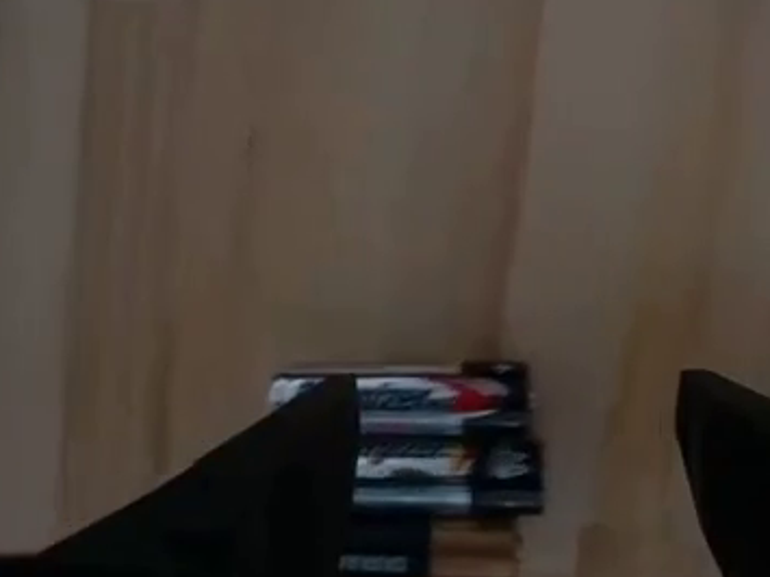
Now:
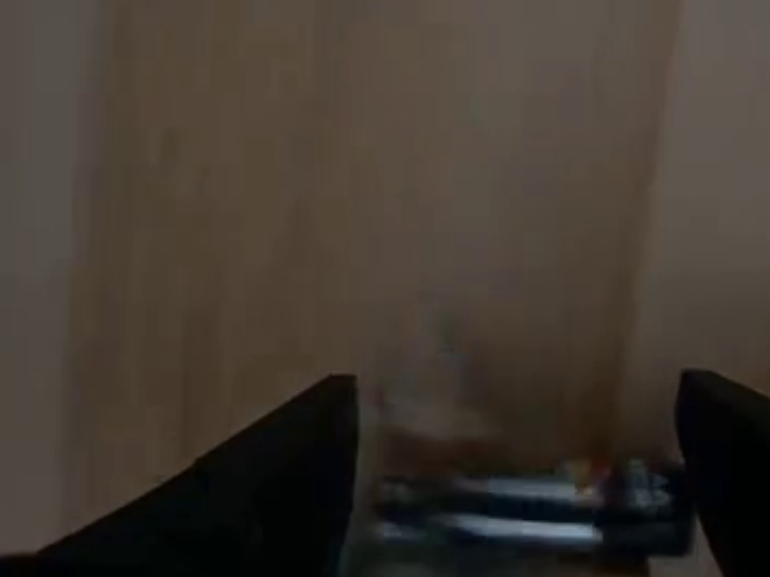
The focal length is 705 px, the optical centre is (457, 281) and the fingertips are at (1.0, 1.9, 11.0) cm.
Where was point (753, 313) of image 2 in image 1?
[605, 310]
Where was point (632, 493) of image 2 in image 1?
[496, 468]
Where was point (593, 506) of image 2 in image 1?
[464, 478]
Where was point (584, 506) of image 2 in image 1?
[457, 473]
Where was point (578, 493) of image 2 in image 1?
[452, 463]
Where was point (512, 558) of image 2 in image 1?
[403, 515]
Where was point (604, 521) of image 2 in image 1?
[473, 489]
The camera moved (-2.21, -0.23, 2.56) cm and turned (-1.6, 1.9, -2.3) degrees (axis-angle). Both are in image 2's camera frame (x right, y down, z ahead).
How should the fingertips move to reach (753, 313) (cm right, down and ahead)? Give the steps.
In image 1: (605, 310)
Lens distortion: small
With the camera's turn undone = (605, 310) rotated by (1.6, -1.9, 2.3) degrees = (580, 296)
Disparity in x = 580 - 753 = -173 px
Pixels from centre = 580 - 457 = 123 px
Depth = (focal length * move right - pixels from centre * move ahead) / disparity = (705 * (-2.21) - 123 * 2.56) / (-173) = (-1558.05 - 314.88) / (-173) = -1872.93 / (-173) = 10.8 cm
Right of the camera = (x - centre x) * depth / focal length = (753 - 457) * 10.8 / 705 = 4.5 cm
Down from the camera = (y - centre y) * depth / focal length = (313 - 281) * 10.8 / 705 = 0.5 cm
From the fingertips = (right, down, depth) - fingertips = (4.5, 0.5, 10.8) - (1.0, 1.9, 11.0) = (3.5, -1.4, -0.2) cm
Between the fingers? maybe
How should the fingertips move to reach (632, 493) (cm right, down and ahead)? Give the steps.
In image 1: (496, 468)
Lens distortion: small
With the camera's turn undone = (496, 468) rotated by (1.6, -1.9, 2.3) degrees = (465, 448)
Disparity in x = 465 - 632 = -167 px
Pixels from centre = 465 - 457 = 8 px
Depth = (focal length * move right - pixels from centre * move ahead) / disparity = (705 * (-2.21) - 8 * 2.56) / (-167) = (-1558.05 - 20.48) / (-167) = -1578.53 / (-167) = 9.5 cm
Right of the camera = (x - centre x) * depth / focal length = (632 - 457) * 9.5 / 705 = 2.4 cm
Down from the camera = (y - centre y) * depth / focal length = (493 - 281) * 9.5 / 705 = 2.9 cm
From the fingertips = (right, down, depth) - fingertips = (2.4, 2.9, 9.5) - (1.0, 1.9, 11.0) = (1.4, 1.0, -1.5) cm
Between the fingers? yes
